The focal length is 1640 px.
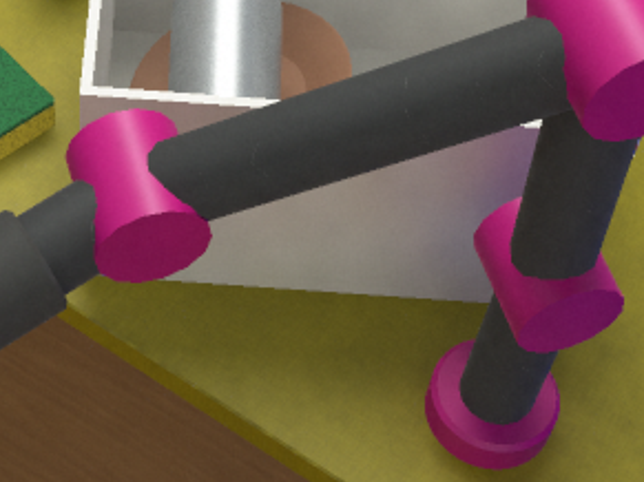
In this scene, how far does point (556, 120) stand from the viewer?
0.925 m

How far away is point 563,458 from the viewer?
4.024 feet

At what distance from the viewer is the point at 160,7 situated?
4.538ft

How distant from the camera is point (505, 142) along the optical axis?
112.9cm

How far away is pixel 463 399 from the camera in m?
1.199

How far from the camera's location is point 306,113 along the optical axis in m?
0.924

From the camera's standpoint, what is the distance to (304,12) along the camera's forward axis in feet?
4.294

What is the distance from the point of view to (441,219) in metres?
1.204
